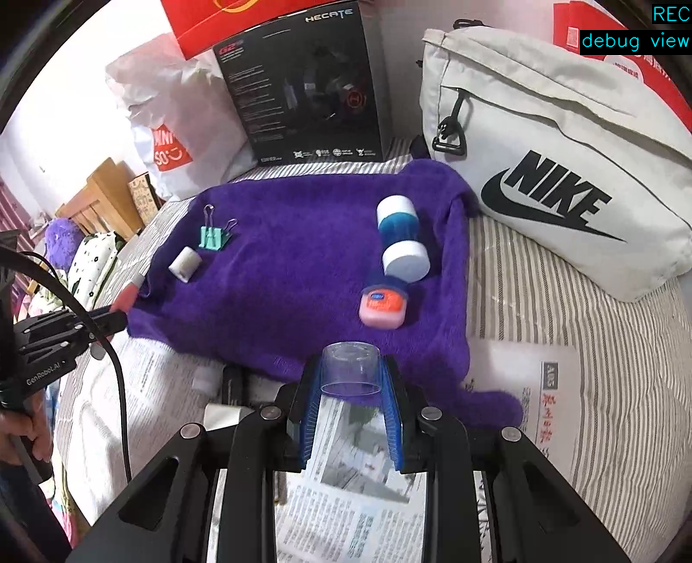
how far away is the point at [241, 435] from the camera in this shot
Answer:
2.5 inches
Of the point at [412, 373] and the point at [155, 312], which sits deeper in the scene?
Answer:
The point at [155, 312]
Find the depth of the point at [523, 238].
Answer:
8.9 inches
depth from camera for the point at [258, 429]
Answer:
2.6 inches
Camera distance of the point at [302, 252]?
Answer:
10.0 inches
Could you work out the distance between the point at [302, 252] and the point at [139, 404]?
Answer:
9.5 inches
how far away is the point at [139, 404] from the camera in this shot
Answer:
7.6 inches
